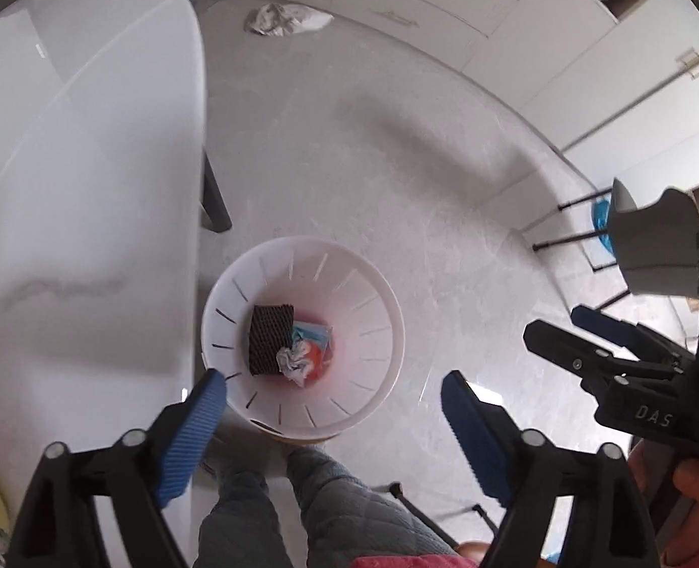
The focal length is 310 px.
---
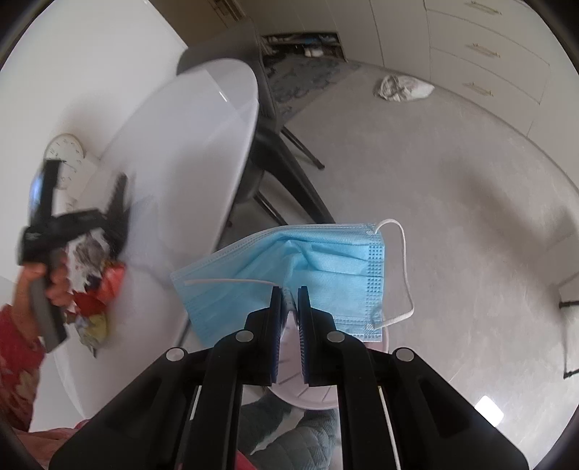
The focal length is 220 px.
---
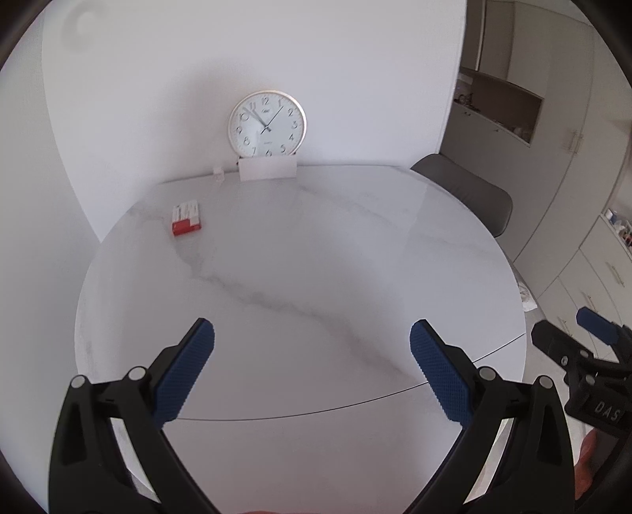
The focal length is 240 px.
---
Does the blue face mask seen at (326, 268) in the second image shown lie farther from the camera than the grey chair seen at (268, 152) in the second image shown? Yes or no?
no
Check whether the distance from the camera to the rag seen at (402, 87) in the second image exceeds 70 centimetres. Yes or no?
yes
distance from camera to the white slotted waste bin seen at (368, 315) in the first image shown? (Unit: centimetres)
44.8 centimetres
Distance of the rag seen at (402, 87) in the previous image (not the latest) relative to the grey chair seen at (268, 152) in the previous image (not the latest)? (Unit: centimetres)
125.7 centimetres
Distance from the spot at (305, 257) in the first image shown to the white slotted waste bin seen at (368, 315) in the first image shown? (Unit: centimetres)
12.3 centimetres
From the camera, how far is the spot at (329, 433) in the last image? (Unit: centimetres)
30.0 centimetres
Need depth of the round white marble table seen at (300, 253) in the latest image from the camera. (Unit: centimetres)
55.2 centimetres
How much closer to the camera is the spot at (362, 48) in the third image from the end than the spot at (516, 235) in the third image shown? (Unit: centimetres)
29.7 centimetres
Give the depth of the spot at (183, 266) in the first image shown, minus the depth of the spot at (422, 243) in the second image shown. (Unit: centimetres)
-67.6 centimetres
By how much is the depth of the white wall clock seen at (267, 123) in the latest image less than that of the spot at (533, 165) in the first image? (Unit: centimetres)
65.6 centimetres
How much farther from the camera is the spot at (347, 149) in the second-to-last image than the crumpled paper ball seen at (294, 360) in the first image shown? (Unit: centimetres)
57.2 centimetres
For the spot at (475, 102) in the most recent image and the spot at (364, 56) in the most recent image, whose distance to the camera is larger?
the spot at (475, 102) in the most recent image
